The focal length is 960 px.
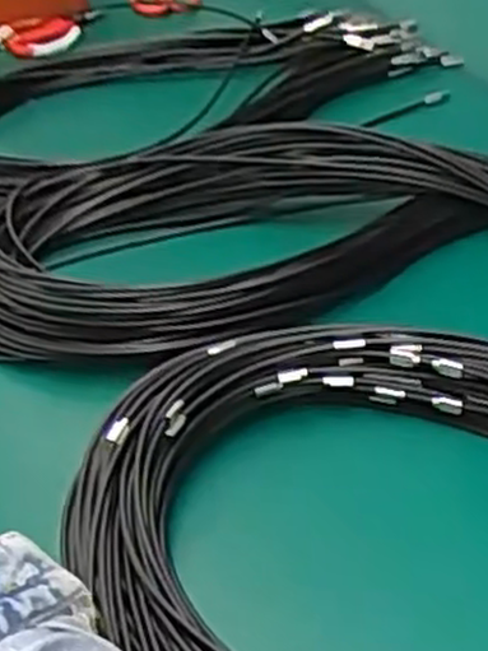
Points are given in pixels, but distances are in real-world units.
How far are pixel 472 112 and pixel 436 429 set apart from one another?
17.81 inches

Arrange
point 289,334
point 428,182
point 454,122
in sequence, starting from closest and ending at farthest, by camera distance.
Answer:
point 289,334 < point 428,182 < point 454,122

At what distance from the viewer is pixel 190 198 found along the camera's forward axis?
74.3cm

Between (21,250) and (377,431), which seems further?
(21,250)

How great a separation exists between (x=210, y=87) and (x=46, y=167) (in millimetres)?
241

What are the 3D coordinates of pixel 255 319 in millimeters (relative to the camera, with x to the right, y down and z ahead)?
(8, -3, 621)

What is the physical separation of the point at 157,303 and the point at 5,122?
0.422 metres

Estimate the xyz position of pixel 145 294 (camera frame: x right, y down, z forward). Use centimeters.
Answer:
(-5.8, -1.7, 59.7)

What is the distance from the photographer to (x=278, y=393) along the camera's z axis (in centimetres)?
55.7

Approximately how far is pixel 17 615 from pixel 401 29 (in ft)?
2.581

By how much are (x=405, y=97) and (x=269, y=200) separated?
24.5cm

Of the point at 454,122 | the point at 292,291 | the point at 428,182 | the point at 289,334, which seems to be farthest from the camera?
the point at 454,122

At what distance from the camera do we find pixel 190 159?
742 mm

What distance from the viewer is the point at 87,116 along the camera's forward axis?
97.3cm

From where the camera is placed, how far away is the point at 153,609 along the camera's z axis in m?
0.425

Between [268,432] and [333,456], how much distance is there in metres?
0.042

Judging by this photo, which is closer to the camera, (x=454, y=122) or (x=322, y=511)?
(x=322, y=511)

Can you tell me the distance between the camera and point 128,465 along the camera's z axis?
0.485m

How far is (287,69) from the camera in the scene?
96.4 cm

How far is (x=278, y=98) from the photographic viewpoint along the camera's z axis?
943mm

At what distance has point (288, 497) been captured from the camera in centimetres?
57.7

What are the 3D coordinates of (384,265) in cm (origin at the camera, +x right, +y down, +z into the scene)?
(9.7, -4.0, 66.5)

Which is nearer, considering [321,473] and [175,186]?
[321,473]
